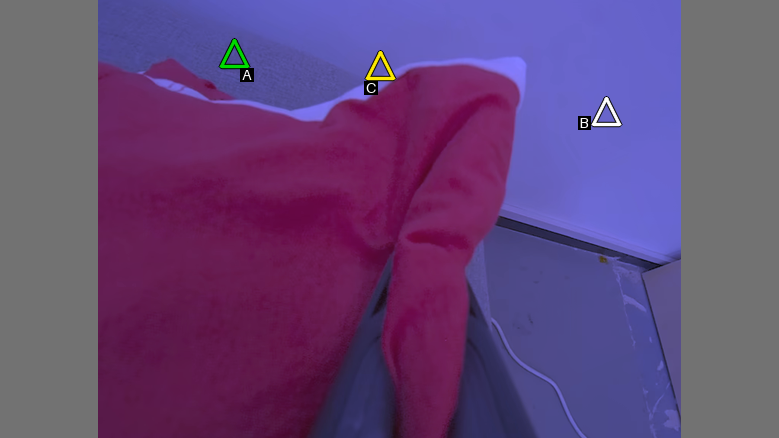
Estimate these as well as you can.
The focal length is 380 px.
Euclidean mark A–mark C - 8.2 inches.
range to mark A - 10.7 inches.
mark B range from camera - 18.2 inches.
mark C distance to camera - 17.5 inches.
